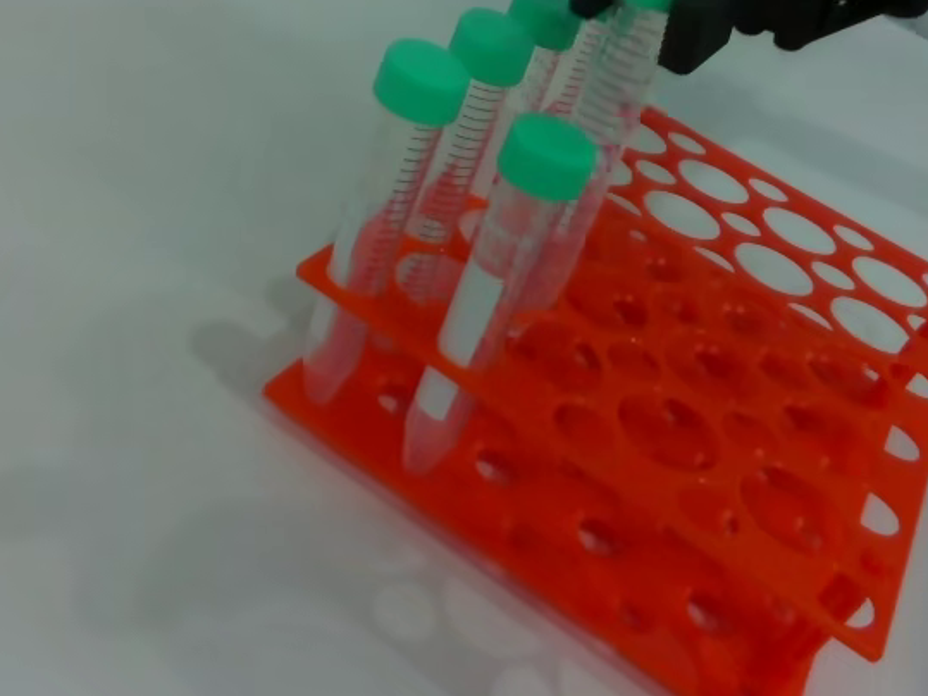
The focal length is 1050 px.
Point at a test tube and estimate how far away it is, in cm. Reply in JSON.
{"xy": [419, 87], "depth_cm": 22.9}
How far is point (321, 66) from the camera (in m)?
0.462
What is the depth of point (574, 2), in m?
0.271
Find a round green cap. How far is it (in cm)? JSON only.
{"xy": [493, 43], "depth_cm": 25.7}
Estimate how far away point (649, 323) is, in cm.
34.8
